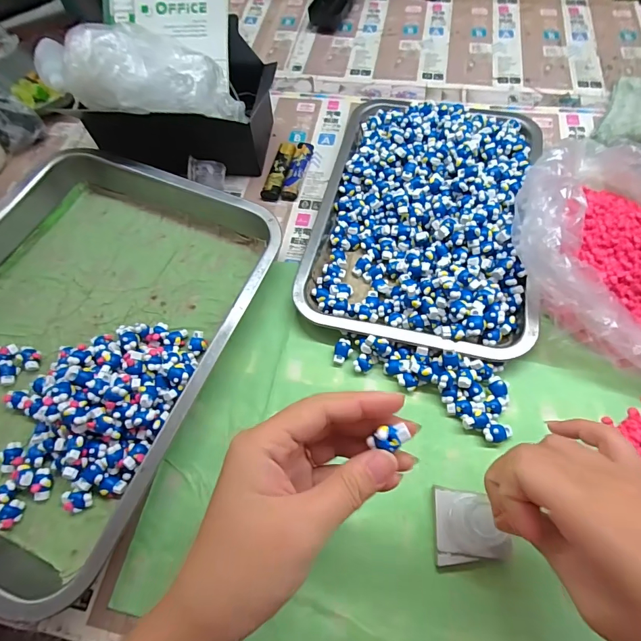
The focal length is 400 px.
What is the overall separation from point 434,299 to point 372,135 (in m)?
0.222

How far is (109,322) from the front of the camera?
1.237 feet

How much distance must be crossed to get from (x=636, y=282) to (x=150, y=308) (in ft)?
1.421

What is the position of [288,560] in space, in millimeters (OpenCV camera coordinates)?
(-14, 103, 170)

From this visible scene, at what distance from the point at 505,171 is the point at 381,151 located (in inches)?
5.00

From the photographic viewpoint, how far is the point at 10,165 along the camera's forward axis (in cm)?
47.2

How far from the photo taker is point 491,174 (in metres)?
0.398

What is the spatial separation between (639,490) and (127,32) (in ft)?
1.662

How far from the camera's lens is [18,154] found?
1.552 ft

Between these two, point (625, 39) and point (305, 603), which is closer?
point (305, 603)

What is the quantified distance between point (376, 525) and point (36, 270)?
391 mm

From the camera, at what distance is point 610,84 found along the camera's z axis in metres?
0.496

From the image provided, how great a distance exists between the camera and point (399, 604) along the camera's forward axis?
263mm

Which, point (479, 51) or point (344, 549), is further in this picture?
point (479, 51)

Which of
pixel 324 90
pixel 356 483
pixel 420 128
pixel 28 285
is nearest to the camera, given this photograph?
pixel 356 483

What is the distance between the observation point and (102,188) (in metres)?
0.429

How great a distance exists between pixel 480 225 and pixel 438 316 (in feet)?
0.310

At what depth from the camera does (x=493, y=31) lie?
565 mm

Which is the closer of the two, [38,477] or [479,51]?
[38,477]

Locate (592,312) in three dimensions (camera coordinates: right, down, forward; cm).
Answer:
(20.7, -0.6, 30.1)

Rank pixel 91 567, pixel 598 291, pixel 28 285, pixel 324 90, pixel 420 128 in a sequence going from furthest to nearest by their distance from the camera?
pixel 324 90 → pixel 420 128 → pixel 28 285 → pixel 598 291 → pixel 91 567

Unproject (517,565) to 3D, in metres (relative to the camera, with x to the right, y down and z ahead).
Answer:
(0.132, 0.164, 0.265)

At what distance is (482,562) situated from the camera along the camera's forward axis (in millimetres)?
267
